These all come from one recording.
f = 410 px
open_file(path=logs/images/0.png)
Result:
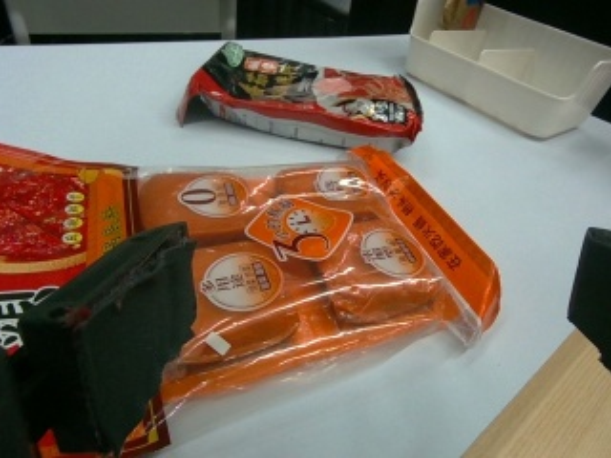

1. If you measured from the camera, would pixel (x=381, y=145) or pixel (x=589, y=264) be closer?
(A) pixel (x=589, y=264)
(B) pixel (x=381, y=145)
A
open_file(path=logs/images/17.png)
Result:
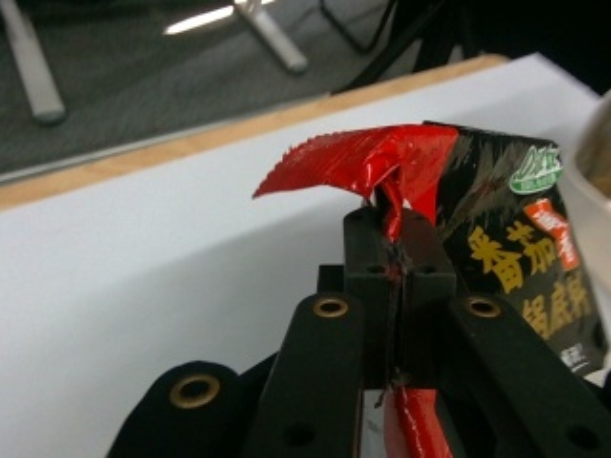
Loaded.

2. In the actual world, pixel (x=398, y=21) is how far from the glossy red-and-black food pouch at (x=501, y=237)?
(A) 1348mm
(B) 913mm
A
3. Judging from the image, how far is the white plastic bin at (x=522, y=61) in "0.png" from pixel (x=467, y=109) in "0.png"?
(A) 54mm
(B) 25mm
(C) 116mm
C
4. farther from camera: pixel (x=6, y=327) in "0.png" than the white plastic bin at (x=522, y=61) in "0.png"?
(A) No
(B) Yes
A
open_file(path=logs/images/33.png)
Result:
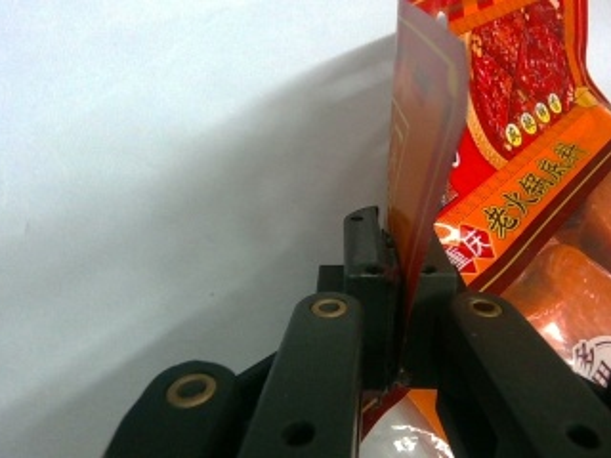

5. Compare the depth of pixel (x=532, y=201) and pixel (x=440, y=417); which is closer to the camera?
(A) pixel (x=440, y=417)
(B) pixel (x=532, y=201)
A
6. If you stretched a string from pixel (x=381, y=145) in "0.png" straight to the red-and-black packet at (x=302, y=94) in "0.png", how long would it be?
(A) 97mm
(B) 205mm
A
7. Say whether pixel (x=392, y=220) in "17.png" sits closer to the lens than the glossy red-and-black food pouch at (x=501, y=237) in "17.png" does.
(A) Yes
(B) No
A
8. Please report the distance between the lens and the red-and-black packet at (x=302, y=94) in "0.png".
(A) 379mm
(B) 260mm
A
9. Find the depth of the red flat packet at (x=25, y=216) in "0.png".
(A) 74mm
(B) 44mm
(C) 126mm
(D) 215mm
D
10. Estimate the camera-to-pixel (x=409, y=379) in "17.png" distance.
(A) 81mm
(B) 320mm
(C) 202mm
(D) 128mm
A
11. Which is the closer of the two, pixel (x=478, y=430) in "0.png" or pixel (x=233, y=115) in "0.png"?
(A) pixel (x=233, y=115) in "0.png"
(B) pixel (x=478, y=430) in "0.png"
B
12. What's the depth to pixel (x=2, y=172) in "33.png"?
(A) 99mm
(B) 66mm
A
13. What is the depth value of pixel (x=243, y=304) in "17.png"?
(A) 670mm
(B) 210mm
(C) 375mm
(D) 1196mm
B
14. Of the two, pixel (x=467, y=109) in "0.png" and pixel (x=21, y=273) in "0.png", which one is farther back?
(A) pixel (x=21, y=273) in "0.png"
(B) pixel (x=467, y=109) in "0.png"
B
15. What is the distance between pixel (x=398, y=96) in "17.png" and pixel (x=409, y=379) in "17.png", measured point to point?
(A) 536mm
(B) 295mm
B
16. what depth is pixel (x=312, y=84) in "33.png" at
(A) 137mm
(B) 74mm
A
